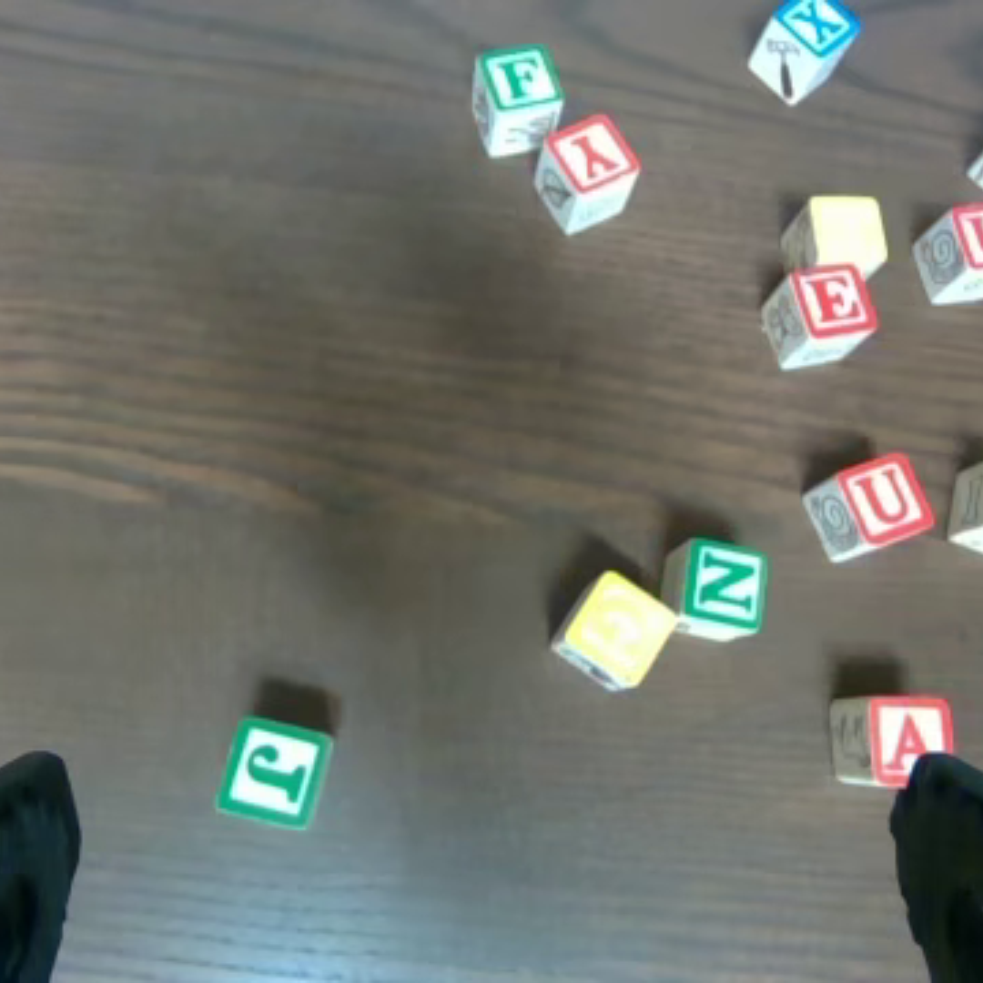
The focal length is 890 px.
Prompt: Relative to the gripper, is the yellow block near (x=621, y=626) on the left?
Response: nope

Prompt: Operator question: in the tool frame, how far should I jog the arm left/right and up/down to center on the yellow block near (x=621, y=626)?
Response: right 4.9cm and down 10.5cm

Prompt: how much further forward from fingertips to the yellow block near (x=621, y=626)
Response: 18.5cm

